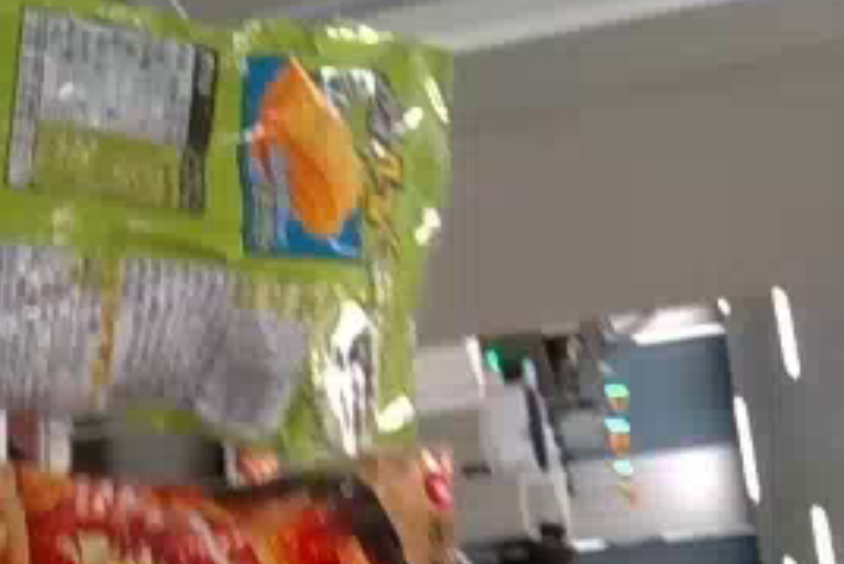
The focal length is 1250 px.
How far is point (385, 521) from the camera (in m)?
0.39
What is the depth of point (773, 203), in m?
1.83
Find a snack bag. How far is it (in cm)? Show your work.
Location: (96, 206)
Edge pixels: (95, 411), (154, 15)
Size in pixels = sqrt((154 - 95)**2 + (411 - 15)**2) = 400 px
Actual size ~ 13.0 cm
Distance = focal length * actual size / size in pixels = 1250 * 13.0 / 400 = 40.6 cm
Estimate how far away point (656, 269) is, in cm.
202.3
